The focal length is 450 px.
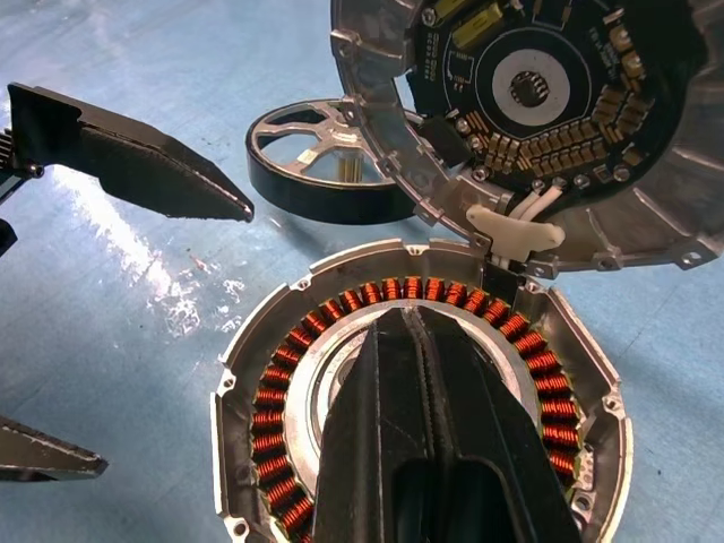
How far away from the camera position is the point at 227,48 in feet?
1.10

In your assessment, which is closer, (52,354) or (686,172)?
(686,172)

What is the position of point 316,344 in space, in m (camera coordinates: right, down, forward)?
(-0.011, 0.020, 0.125)

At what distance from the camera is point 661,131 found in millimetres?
81

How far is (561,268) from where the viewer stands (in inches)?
4.49

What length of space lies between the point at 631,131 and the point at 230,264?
0.501 ft

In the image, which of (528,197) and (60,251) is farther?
(60,251)

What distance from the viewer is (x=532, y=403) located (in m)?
0.11

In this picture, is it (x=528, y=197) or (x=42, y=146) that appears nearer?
(x=528, y=197)

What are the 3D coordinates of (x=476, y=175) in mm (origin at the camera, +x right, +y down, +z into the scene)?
(31, -24, 114)

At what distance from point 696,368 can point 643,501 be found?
0.05 metres

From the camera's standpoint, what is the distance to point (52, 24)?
1.425 ft

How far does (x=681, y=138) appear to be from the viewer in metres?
0.08

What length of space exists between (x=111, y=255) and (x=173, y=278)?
0.04 m

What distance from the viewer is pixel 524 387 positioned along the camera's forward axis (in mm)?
108

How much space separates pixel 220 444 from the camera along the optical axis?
0.11 meters

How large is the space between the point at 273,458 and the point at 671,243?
10.0 cm

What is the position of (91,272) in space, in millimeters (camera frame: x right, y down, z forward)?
(-119, 0, 200)

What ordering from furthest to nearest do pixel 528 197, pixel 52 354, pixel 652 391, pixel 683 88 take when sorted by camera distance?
pixel 52 354 → pixel 652 391 → pixel 528 197 → pixel 683 88

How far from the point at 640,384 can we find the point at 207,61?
333mm

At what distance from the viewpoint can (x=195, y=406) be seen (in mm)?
153

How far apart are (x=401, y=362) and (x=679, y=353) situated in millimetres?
112

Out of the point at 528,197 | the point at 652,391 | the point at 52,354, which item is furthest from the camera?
the point at 52,354
